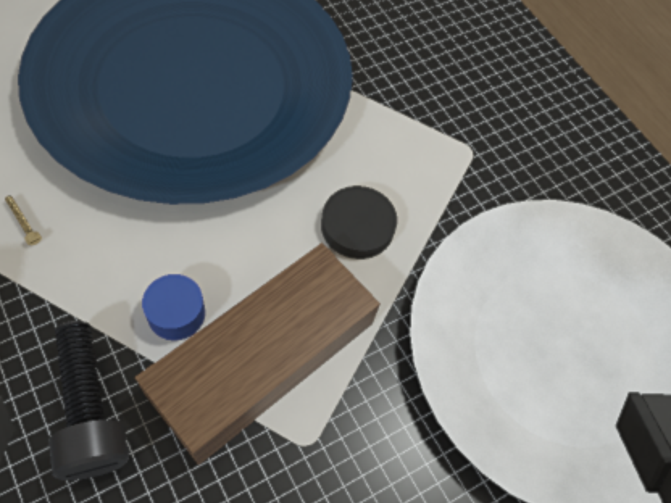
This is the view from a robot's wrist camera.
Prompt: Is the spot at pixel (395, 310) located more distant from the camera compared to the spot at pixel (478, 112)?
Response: No.

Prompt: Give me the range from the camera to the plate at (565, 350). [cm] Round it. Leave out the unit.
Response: 41

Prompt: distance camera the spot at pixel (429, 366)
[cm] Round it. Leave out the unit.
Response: 38

